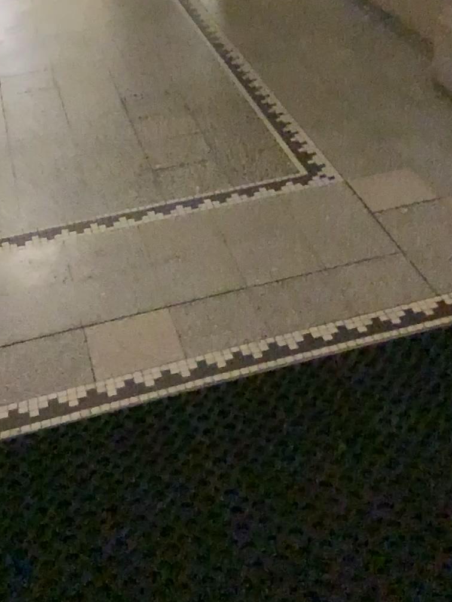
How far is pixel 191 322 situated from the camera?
2.17 meters

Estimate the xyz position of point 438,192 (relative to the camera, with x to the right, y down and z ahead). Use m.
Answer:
(0.57, -0.29, 2.52)

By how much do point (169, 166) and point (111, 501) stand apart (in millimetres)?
1291

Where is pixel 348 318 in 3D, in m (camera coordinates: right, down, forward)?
(0.27, 0.04, 2.12)

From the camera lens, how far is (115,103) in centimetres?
322

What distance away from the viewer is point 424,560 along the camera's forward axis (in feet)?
5.21

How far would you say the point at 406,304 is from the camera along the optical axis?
84.1 inches

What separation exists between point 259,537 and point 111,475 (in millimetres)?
323

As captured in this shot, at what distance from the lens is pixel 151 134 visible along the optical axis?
299 cm

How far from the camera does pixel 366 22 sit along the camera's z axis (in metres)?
3.65

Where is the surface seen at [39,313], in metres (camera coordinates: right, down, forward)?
(-0.44, 0.03, 2.26)

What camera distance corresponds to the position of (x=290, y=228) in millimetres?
2454

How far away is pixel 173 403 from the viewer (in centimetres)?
197

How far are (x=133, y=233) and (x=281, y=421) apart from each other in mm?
823

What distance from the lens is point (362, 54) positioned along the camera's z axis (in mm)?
3386
